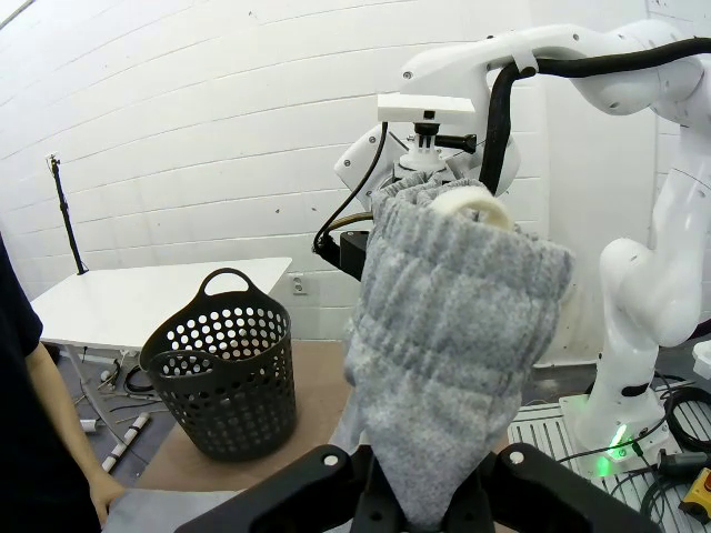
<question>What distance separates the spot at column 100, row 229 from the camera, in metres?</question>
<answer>Approx. 1.950m</answer>
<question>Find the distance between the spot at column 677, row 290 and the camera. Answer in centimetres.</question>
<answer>Approx. 44.0cm</answer>
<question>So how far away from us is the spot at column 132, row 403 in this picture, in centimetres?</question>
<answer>Approx. 201.9cm</answer>
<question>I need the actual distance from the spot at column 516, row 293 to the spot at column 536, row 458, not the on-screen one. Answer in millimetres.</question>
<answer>Approx. 47mm</answer>
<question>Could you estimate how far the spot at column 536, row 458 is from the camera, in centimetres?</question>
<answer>Approx. 8.9cm</answer>
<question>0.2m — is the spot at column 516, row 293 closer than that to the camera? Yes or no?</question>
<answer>Yes</answer>
